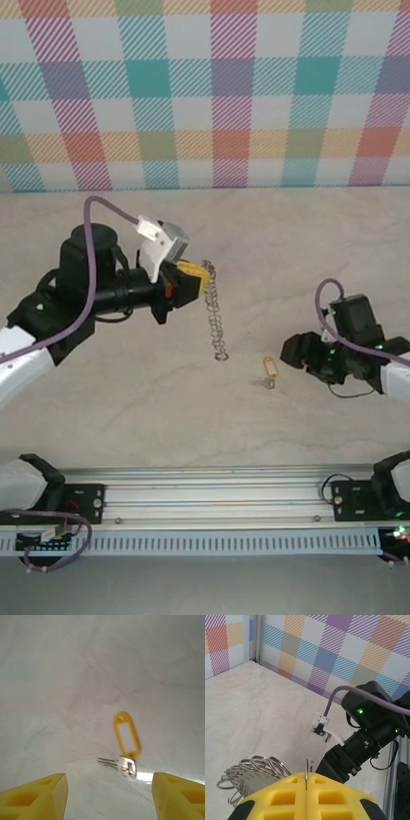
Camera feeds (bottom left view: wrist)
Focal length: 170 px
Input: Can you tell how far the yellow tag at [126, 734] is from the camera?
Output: Somewhere near 17.4 centimeters.
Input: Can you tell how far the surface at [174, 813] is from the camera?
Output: Somewhere near 6.3 centimeters.
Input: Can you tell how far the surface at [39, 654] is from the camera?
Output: Somewhere near 26.1 centimeters.
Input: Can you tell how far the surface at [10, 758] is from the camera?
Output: Somewhere near 38.6 centimeters.
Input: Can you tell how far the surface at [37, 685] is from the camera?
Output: Somewhere near 27.6 centimeters.
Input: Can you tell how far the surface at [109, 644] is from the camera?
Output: Somewhere near 17.6 centimeters.
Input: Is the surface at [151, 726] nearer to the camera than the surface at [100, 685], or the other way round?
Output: That would be the surface at [151, 726].
